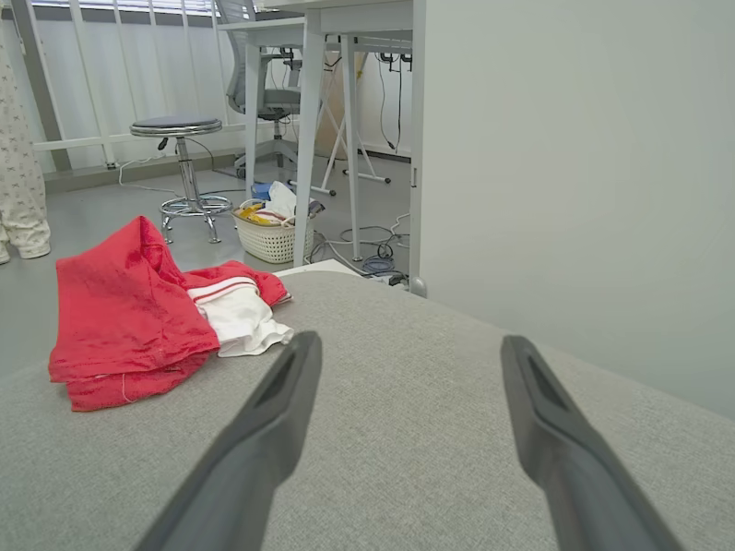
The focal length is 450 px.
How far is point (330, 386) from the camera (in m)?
0.392
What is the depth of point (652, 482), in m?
0.296
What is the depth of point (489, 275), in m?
0.769
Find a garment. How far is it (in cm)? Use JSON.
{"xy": [135, 341], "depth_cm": 39.3}
